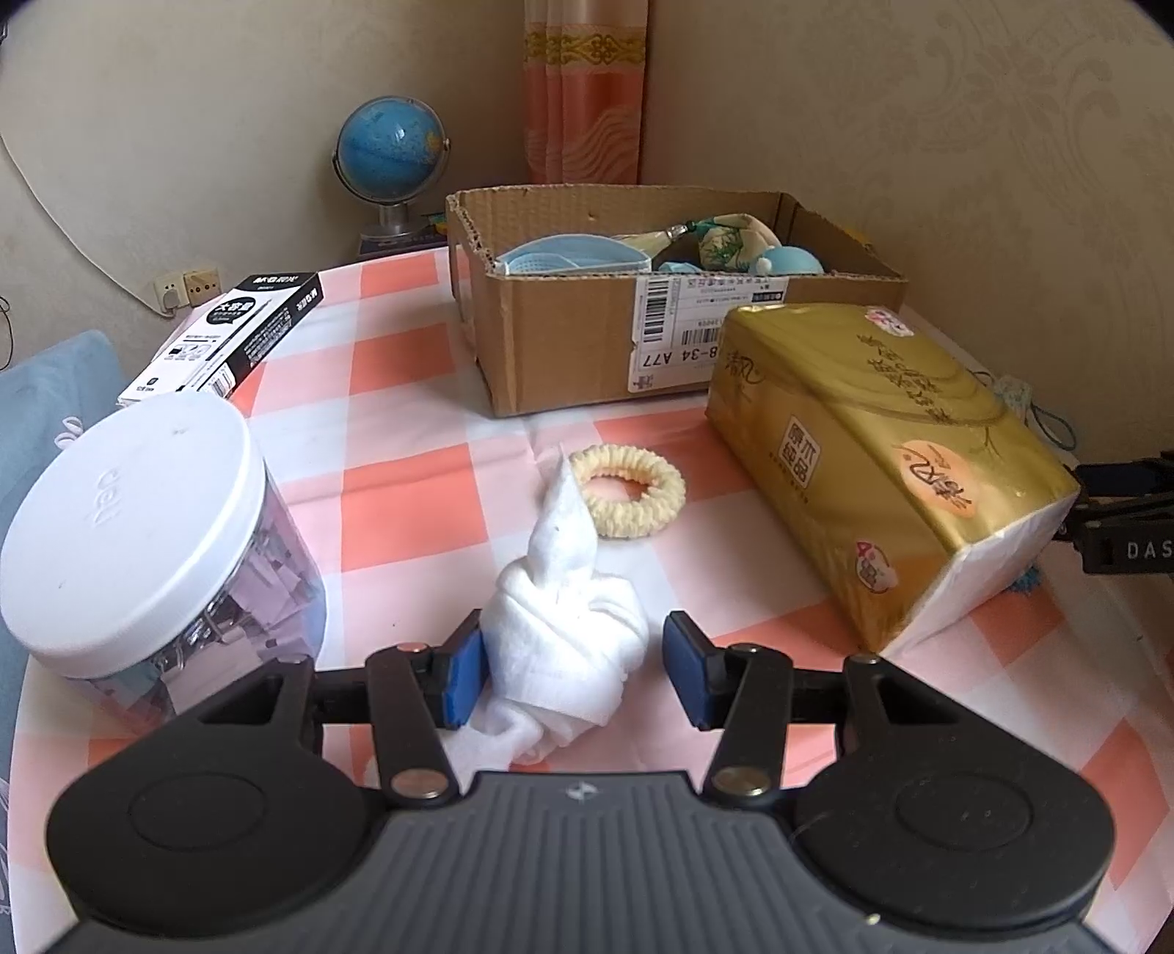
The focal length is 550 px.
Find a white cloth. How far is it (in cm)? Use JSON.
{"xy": [569, 630], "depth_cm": 12.5}
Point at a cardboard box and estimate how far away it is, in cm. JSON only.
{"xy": [572, 339], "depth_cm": 21.6}
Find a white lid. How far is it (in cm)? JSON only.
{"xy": [128, 534], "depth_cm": 10.2}
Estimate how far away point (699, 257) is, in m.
0.321
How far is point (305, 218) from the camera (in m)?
0.967
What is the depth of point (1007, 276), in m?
0.276
